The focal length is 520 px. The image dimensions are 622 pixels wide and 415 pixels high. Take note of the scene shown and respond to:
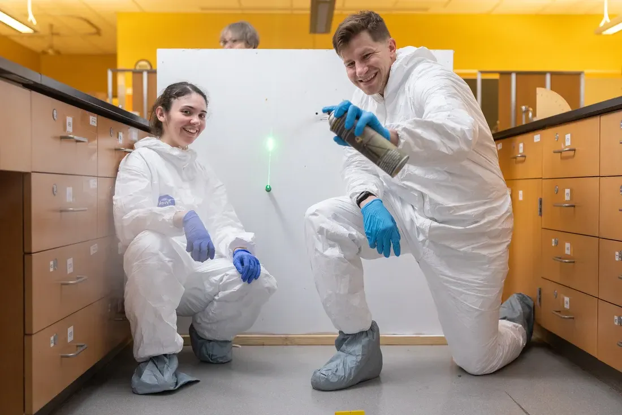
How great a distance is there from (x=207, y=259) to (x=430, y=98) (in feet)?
2.59

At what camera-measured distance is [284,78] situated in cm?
202

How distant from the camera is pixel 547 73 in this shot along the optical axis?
8.48 feet

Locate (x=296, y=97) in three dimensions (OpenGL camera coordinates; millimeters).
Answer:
(-59, 429, -2020)

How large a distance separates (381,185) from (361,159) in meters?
0.12

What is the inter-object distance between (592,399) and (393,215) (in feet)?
2.51

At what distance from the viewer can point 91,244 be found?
4.98ft

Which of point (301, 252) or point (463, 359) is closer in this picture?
point (463, 359)

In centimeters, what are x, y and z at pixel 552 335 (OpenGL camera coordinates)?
(92, -49, -196)

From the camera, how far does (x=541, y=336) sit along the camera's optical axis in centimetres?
207

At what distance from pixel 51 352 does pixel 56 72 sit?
7959 millimetres

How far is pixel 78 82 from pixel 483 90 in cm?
652

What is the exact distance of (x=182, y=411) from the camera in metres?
1.36

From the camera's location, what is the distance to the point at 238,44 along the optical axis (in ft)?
8.98

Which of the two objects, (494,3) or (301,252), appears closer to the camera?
(301,252)

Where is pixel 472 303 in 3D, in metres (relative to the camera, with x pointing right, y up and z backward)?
(0.49, -0.29, -1.57)

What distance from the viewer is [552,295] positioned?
189cm

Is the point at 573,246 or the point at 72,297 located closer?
the point at 72,297

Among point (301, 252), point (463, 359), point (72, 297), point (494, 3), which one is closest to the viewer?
point (72, 297)

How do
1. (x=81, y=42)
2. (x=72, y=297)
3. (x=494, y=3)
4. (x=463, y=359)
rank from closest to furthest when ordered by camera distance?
(x=72, y=297) < (x=463, y=359) < (x=494, y=3) < (x=81, y=42)

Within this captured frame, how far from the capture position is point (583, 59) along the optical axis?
20.1ft

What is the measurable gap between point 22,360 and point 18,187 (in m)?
0.39

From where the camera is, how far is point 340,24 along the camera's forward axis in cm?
160
